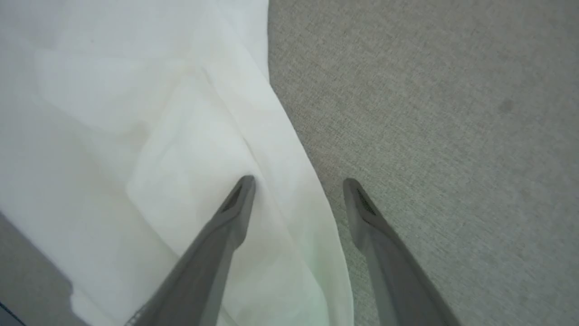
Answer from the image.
the spot at pixel (x=230, y=218) depth:
0.083 metres.
the spot at pixel (x=411, y=307) depth:
0.055 metres.
distance between the spot at pixel (x=230, y=218) and the spot at pixel (x=411, y=307):
0.062 metres.
